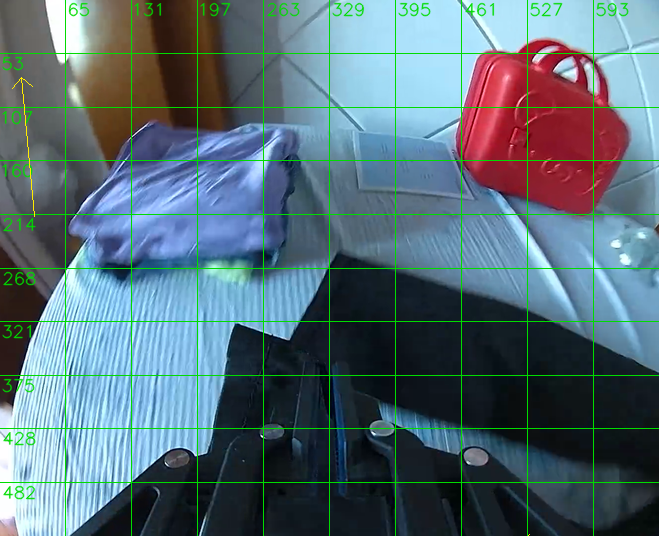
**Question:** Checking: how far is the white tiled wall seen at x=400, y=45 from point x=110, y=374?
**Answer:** Roughly 0.81 metres.

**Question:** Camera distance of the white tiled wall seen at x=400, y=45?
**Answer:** Roughly 0.56 metres.

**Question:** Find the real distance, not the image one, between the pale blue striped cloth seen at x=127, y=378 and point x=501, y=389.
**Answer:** Roughly 0.38 metres.

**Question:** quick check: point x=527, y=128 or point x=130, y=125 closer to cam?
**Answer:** Point x=527, y=128.

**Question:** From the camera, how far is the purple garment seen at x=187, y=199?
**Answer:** Roughly 0.29 metres.

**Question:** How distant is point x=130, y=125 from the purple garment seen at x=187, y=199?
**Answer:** Roughly 0.60 metres.

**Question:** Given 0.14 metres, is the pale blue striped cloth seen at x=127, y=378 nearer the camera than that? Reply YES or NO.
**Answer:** NO.

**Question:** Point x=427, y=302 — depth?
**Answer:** Roughly 0.32 metres.

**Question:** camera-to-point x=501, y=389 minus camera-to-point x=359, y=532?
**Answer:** Roughly 0.08 metres.

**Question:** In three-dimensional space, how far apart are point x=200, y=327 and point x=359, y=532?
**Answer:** Roughly 0.25 metres.

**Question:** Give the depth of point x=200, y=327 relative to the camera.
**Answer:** Roughly 0.29 metres.

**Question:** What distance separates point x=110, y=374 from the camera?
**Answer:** Roughly 0.25 metres.

